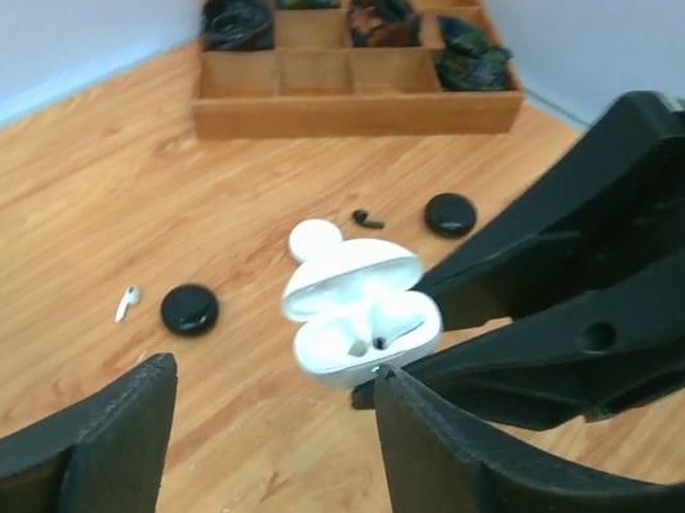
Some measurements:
lens-to-black earbud seen at 367,221 distance (mm) = 490
the black earbud seen at 367,221 to the loose white earbud seen at 126,302 straight line (mm) = 236
width (the black puck case seen at 190,308) (mm) = 49
the loose white earbud seen at 126,302 depth estimate (mm) = 441
